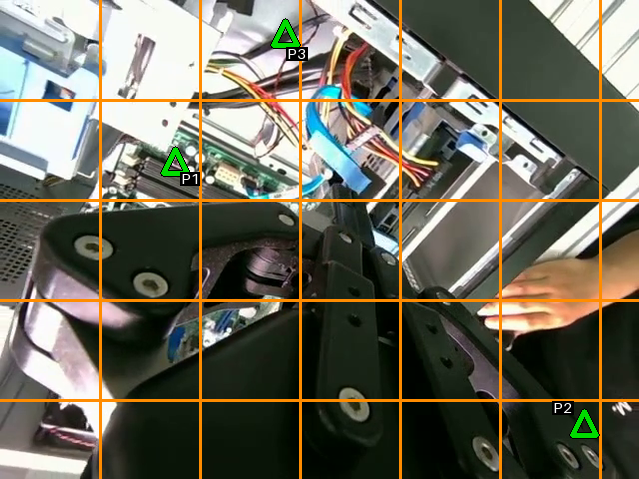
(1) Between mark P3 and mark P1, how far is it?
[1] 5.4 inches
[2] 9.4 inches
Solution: 1
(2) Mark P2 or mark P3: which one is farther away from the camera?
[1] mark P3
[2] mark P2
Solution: 2
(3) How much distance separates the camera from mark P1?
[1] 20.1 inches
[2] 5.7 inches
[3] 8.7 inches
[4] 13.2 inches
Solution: 4
